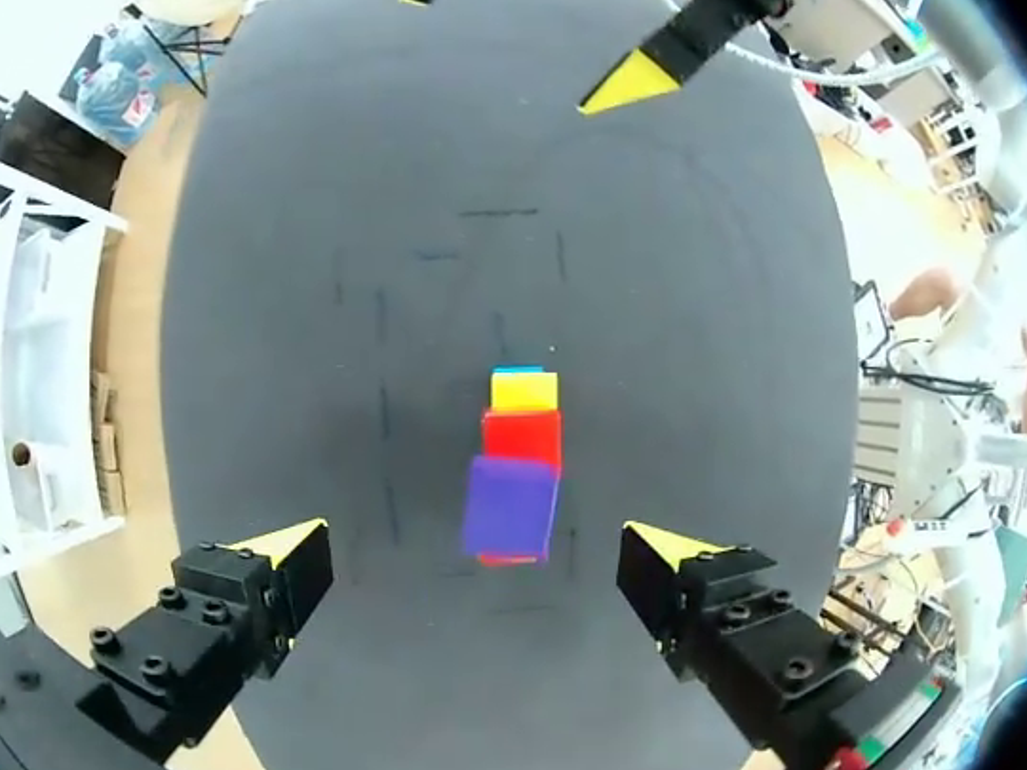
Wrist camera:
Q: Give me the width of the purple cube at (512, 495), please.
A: Just about 3.6 centimeters.
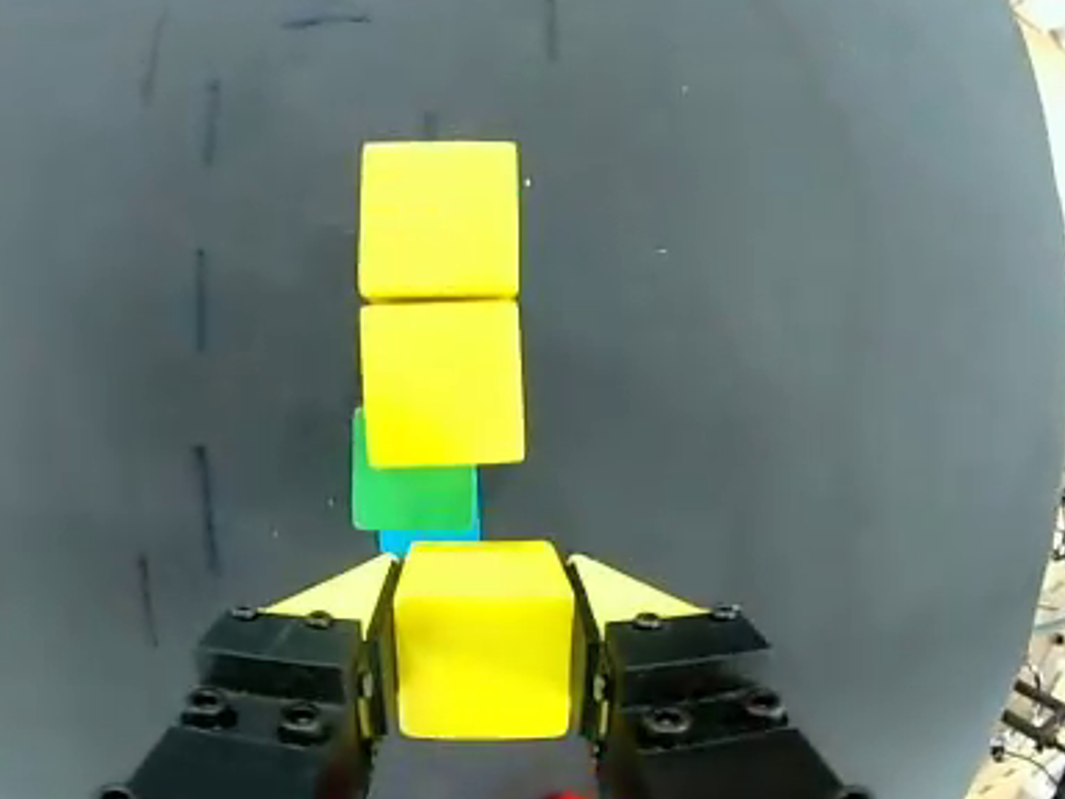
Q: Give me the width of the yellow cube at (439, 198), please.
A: Just about 3.0 centimeters.
